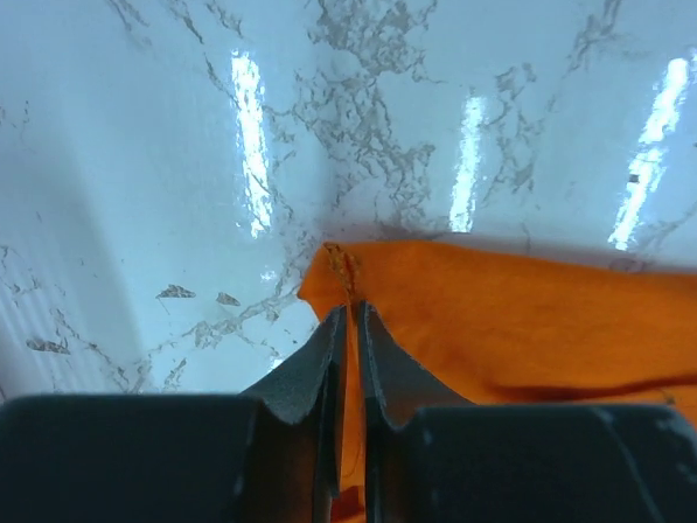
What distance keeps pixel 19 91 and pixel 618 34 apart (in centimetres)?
18.4

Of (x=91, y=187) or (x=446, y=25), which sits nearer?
(x=446, y=25)

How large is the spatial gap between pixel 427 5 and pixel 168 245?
0.119 meters

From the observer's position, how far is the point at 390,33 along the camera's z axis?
134mm

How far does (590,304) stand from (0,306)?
0.760 feet

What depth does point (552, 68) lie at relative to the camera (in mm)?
139

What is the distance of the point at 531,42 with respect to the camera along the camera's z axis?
13.5 centimetres

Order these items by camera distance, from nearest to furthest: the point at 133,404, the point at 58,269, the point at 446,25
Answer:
the point at 133,404, the point at 446,25, the point at 58,269

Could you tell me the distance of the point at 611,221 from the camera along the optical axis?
0.165 meters

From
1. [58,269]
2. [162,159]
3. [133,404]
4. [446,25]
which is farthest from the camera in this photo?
[58,269]

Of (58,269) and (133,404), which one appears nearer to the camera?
(133,404)

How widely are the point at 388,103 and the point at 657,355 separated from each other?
5.85 inches

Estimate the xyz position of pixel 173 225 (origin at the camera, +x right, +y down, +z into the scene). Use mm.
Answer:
(-63, -13, 165)

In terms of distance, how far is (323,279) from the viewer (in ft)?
0.566

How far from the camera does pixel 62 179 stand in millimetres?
156

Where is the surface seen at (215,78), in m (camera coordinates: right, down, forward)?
(-0.041, -0.056, 0.140)

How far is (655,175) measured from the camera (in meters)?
0.156

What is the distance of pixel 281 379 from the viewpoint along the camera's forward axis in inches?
3.47

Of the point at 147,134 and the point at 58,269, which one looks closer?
the point at 147,134

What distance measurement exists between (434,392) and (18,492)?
64mm

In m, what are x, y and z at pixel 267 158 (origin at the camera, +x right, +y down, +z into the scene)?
(-0.027, -0.034, 0.153)

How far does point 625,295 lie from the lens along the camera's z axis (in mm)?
172

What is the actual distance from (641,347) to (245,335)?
0.161 metres
